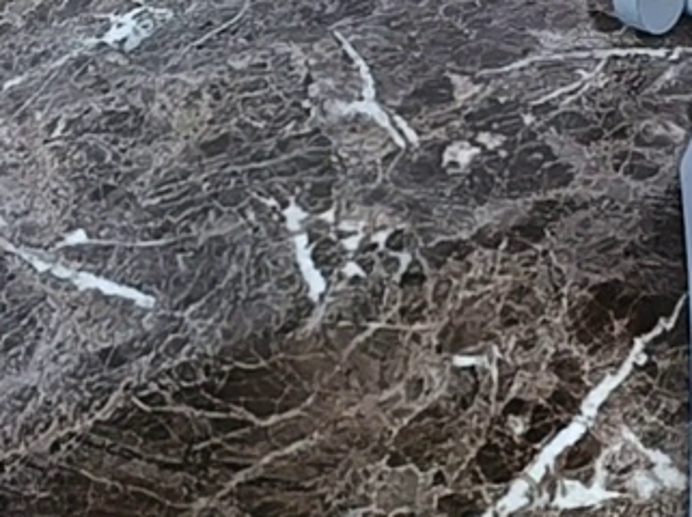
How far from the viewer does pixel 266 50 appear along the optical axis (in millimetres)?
304

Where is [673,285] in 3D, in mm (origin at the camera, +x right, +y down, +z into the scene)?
(115, 11, 245)

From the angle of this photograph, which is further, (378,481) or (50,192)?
(50,192)

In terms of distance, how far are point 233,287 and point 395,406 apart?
6.7cm

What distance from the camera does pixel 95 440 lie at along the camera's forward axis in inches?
8.48

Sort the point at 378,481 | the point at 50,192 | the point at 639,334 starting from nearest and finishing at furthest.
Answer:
the point at 378,481 < the point at 639,334 < the point at 50,192

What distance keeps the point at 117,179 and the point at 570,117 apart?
17.9 centimetres

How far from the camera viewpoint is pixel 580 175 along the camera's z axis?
0.884 feet

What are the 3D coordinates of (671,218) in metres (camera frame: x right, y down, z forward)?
(0.122, -0.013, 0.259)

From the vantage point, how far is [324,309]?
24.1 cm

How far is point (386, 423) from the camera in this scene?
8.67 inches

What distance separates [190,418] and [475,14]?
214 millimetres

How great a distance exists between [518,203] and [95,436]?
0.164 m

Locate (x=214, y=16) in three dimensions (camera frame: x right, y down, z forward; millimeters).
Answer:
(-59, -108, 315)

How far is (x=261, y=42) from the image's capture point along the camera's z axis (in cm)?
30.5

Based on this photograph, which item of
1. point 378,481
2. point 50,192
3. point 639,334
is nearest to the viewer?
point 378,481

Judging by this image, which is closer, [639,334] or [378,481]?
[378,481]

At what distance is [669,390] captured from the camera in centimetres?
22.4

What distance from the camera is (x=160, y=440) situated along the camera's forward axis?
0.709 ft

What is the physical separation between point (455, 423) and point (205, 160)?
0.434ft

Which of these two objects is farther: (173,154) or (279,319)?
(173,154)

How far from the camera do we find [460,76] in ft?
0.971

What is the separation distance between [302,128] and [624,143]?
5.02 inches
